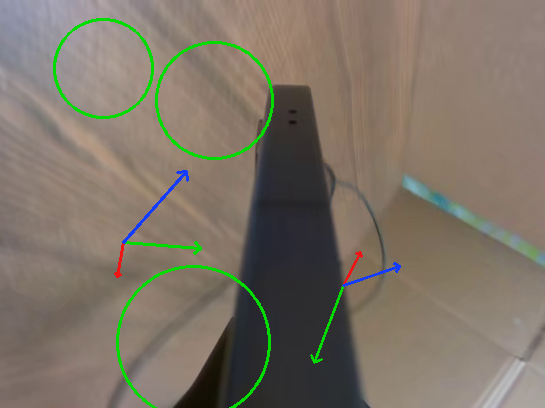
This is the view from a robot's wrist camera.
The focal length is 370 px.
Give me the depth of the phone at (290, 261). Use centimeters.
Approximately 6.6 cm.
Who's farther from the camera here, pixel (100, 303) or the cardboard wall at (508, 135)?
The cardboard wall at (508, 135).
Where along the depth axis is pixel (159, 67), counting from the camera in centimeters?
Approximately 21.9 cm.
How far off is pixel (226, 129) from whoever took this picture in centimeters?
Approximately 30.1 cm.
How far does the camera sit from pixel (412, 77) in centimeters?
Approximately 60.0 cm.
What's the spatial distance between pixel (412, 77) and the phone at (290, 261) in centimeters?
Approximately 61.7 cm.
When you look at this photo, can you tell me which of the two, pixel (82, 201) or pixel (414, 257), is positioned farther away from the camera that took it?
Pixel (414, 257).
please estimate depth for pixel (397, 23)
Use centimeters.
Approximately 44.7 cm.
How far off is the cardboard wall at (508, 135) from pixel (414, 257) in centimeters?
Approximately 45.1 cm.
